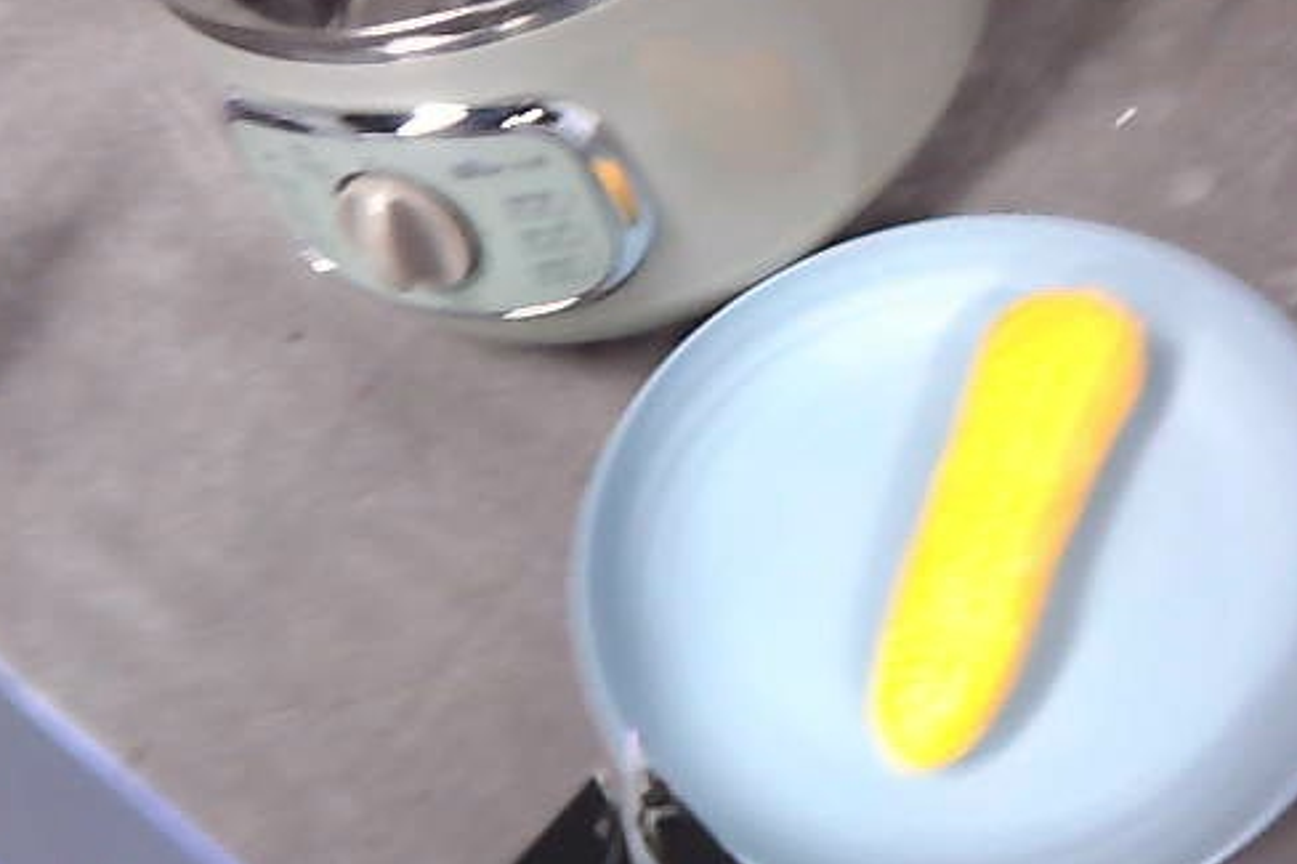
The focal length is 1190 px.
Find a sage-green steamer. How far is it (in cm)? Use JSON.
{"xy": [556, 99], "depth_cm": 29.1}
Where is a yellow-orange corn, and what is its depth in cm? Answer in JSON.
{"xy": [1005, 527], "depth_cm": 29.0}
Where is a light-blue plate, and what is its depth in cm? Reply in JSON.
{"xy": [766, 527], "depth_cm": 34.9}
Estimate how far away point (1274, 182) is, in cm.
35.5
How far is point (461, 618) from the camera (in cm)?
36.9
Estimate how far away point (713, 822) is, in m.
0.306
